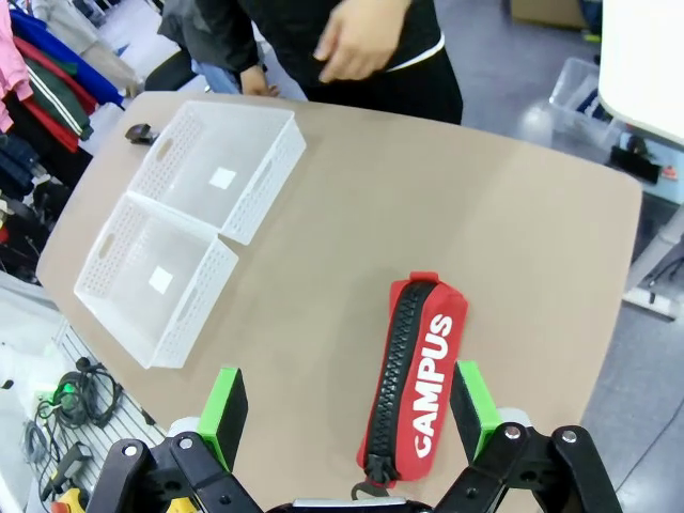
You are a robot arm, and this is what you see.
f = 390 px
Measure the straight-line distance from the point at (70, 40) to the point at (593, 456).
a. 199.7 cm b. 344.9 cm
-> b. 344.9 cm
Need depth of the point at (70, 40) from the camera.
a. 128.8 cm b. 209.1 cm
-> b. 209.1 cm
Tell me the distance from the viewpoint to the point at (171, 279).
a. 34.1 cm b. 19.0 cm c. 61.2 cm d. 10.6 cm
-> c. 61.2 cm
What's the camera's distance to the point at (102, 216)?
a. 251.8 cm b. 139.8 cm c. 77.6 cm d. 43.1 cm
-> c. 77.6 cm
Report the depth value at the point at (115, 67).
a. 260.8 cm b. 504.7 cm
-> a. 260.8 cm
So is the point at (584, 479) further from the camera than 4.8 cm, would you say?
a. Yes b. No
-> a. Yes
